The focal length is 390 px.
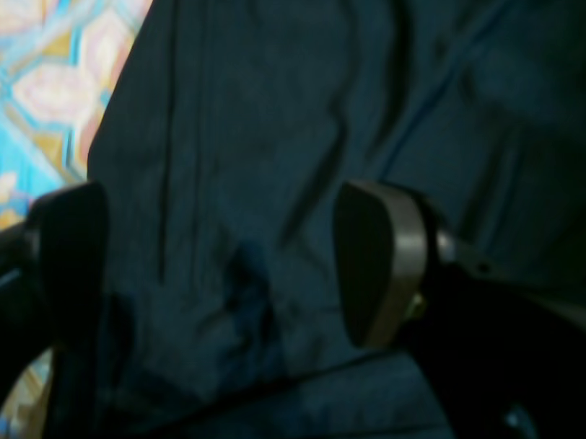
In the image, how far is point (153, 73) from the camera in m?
0.193

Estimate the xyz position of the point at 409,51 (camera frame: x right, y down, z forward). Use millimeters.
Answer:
(64, -95, 237)

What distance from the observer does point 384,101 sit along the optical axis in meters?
0.228

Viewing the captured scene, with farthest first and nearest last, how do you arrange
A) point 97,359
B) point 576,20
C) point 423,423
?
point 576,20 → point 423,423 → point 97,359

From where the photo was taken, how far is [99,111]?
18.5cm

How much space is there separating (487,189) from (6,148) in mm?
254

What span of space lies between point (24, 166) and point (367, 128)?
177 mm

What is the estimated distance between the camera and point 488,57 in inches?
10.03

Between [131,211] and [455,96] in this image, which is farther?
[455,96]

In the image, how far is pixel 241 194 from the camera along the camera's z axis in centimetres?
19.8

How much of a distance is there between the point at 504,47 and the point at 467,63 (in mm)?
29

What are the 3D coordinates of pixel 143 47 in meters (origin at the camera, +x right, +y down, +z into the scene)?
(-0.076, -0.088, 0.194)

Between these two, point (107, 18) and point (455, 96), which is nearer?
point (107, 18)

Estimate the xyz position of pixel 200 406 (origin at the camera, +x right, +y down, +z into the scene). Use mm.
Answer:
(-43, 88, 177)

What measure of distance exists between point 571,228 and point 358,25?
0.170 metres

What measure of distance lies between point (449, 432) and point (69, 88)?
0.258 metres

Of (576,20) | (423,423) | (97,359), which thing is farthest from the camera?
(576,20)

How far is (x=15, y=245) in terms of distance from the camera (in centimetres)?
6.9

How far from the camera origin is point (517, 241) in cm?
24.1

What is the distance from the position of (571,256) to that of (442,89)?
123 mm

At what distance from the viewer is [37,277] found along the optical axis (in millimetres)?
68

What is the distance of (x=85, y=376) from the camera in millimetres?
165
